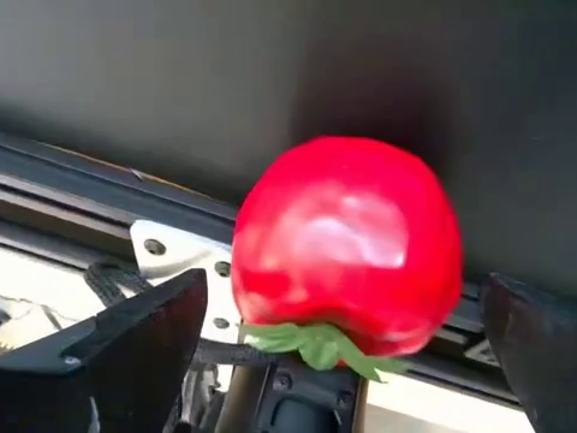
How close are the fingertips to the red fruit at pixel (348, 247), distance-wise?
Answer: 20 mm
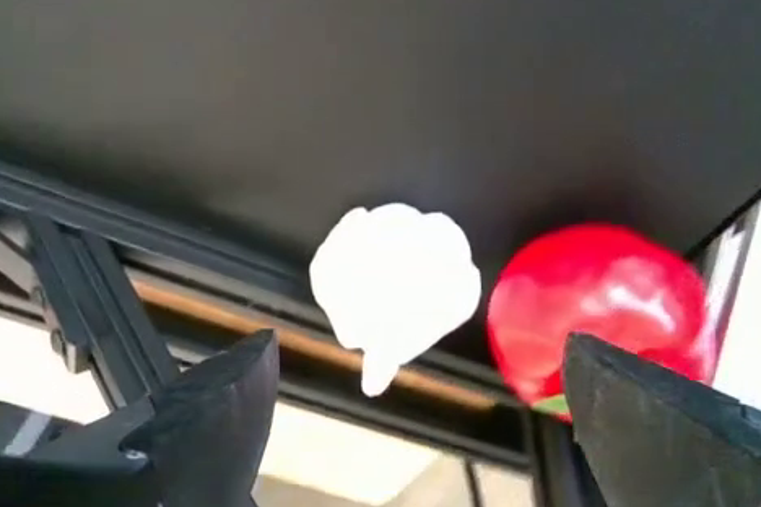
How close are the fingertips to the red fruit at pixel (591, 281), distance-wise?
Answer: 78 mm
